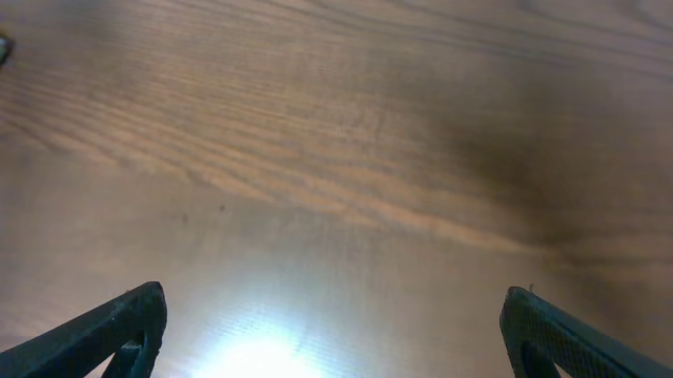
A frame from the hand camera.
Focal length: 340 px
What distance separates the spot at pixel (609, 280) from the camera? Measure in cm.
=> 28.2 cm
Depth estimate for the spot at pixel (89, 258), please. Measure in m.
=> 0.339 m
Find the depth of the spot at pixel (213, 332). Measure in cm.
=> 31.1 cm
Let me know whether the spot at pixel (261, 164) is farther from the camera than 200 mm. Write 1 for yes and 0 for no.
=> 1
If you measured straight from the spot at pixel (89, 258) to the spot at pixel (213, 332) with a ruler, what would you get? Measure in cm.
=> 15.1 cm
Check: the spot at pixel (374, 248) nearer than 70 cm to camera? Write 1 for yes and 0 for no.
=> 1
